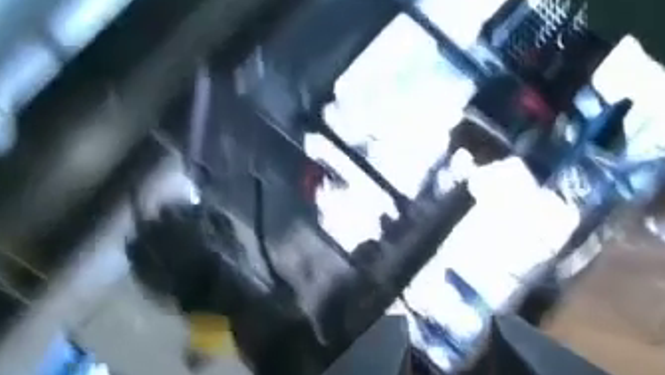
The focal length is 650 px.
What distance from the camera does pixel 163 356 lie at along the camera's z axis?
336.8cm

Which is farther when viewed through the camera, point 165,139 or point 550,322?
point 165,139

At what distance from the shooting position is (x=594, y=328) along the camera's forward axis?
62.6 centimetres

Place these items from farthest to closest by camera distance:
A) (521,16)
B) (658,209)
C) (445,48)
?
1. (445,48)
2. (521,16)
3. (658,209)

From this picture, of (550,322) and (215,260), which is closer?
(215,260)

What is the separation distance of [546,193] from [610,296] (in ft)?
7.41

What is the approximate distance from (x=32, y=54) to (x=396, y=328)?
340.0 cm

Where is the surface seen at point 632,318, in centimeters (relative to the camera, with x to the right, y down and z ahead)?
(28.3, 12.3, 57.5)

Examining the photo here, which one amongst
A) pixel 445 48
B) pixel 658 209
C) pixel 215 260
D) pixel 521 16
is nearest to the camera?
pixel 215 260

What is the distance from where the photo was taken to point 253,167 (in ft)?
5.47

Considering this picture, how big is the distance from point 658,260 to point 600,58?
2290 mm

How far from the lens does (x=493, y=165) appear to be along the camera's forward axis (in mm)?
2881

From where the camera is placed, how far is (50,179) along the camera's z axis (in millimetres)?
3458

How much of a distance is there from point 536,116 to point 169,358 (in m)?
2.19

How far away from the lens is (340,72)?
3477 millimetres

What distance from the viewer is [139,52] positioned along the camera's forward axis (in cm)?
348.6

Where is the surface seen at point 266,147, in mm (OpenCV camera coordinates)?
(-160, -97, 1659)

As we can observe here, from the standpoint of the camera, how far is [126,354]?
133.46 inches

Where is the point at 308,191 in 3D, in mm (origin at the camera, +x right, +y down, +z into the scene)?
(-56, 12, 1663)

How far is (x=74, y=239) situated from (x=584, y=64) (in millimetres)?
2643

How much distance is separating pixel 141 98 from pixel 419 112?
1.45 m

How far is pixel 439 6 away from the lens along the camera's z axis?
339.7 centimetres

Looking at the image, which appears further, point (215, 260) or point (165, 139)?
point (165, 139)
